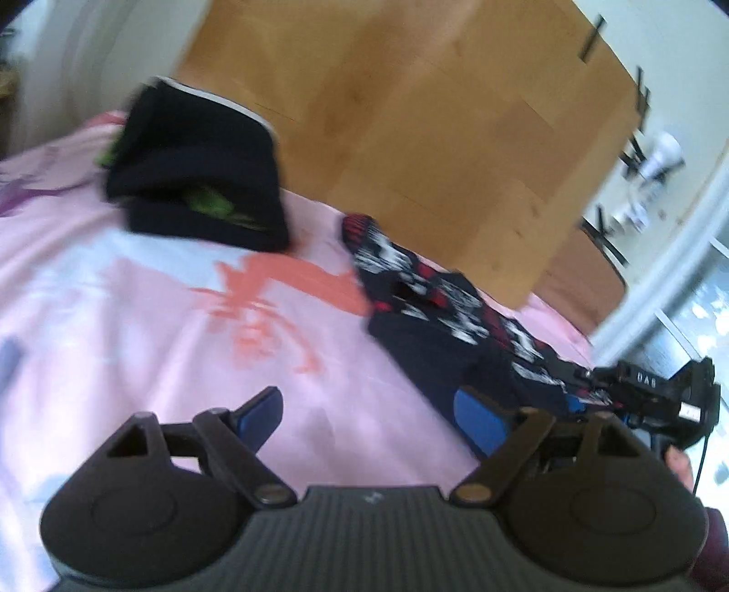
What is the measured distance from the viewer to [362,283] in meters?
0.334

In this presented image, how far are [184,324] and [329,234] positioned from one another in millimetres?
254

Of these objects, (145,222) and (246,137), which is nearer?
(145,222)

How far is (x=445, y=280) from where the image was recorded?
1.533 feet

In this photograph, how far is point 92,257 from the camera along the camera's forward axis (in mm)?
165

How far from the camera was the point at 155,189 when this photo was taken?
0.211 meters

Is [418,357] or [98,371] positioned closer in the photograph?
[98,371]

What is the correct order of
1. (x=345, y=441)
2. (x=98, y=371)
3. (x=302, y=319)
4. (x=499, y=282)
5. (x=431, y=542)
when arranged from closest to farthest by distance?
1. (x=431, y=542)
2. (x=98, y=371)
3. (x=345, y=441)
4. (x=302, y=319)
5. (x=499, y=282)

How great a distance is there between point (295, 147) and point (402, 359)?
0.359m

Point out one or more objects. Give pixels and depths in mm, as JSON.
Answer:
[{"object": "pink bed sheet", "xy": [137, 319], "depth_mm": 162}, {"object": "wooden floor", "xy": [410, 114], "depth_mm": 441}]

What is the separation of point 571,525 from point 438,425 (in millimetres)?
212

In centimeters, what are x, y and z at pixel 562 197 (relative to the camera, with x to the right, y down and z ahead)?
(36.0, -21.5, 54.0)

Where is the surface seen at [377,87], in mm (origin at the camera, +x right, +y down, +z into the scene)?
(7, -325, 411)

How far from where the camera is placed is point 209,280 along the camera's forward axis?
224mm

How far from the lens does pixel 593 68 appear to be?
1.254ft

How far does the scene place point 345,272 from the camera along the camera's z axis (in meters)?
0.351

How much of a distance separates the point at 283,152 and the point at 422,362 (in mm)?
371

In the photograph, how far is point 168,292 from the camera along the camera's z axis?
0.627ft
